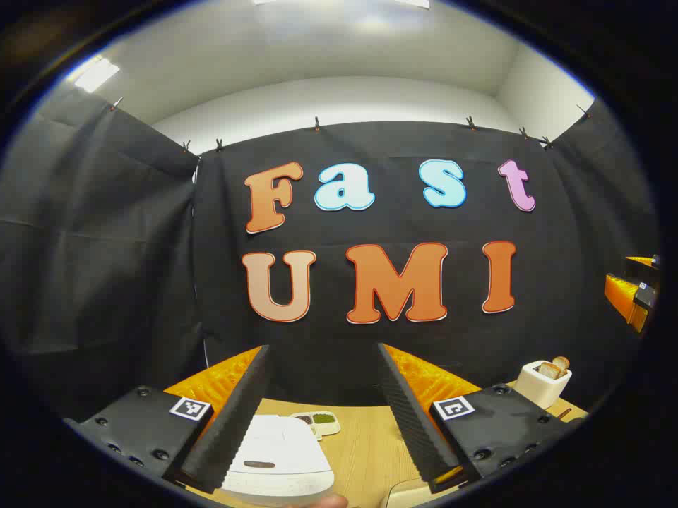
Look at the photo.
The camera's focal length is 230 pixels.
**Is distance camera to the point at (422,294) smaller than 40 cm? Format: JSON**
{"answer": false}

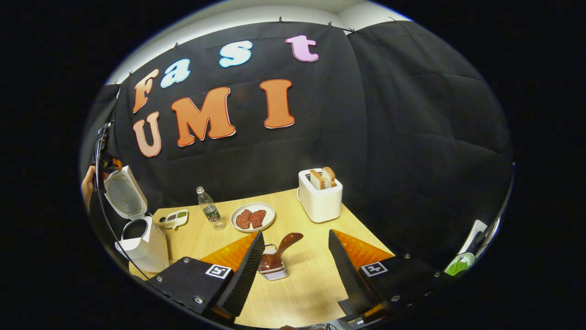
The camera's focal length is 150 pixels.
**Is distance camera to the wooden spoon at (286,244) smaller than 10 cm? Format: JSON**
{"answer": false}

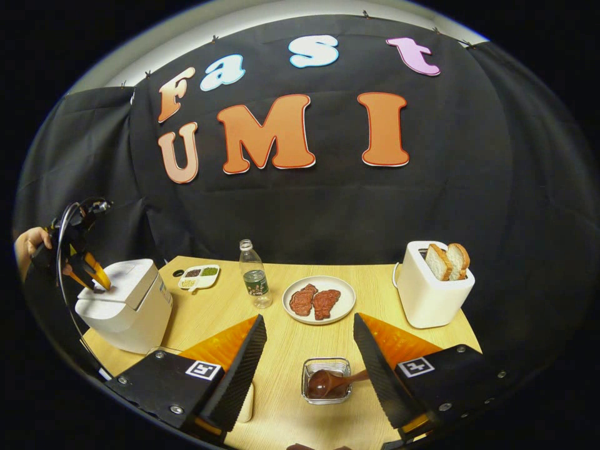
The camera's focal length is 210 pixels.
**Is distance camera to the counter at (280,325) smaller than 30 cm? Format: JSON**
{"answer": false}

